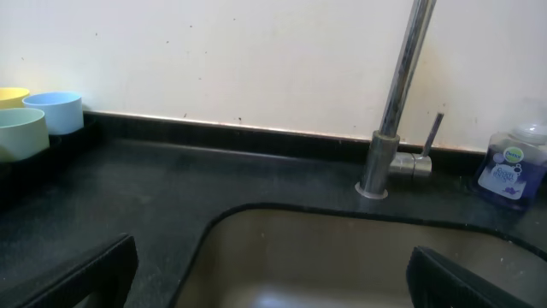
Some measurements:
- the tap at <395, 111> left/right of gripper: Right.
- the tap at <395, 111> observed depth: 359 millimeters.
- fingertip distance (the blue soap bottle at <509, 168>): 435 millimeters.
